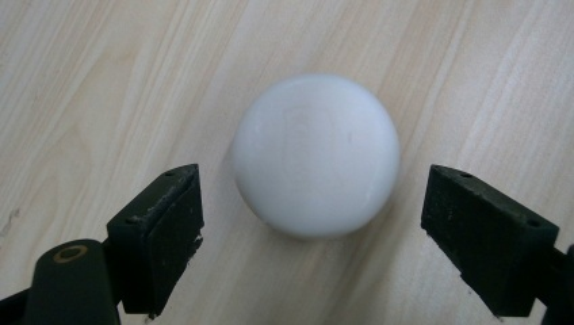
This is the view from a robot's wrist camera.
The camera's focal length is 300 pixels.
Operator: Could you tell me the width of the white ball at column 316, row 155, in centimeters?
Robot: 6.1 cm
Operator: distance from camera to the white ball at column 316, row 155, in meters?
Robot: 0.106 m
